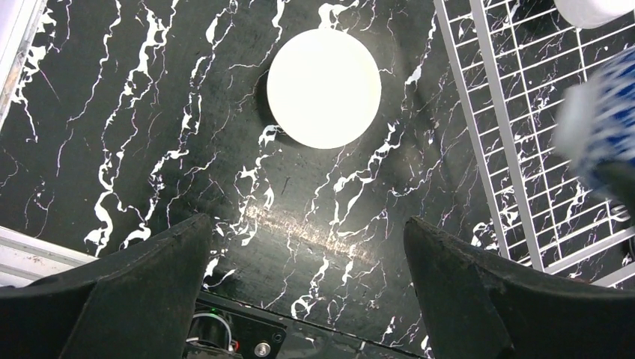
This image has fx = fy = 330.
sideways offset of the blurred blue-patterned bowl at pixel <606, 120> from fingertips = Right: 18.1 centimetres
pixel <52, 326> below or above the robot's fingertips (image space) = Below
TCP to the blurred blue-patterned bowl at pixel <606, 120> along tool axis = 7.1 centimetres
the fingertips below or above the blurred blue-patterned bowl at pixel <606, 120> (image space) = Below
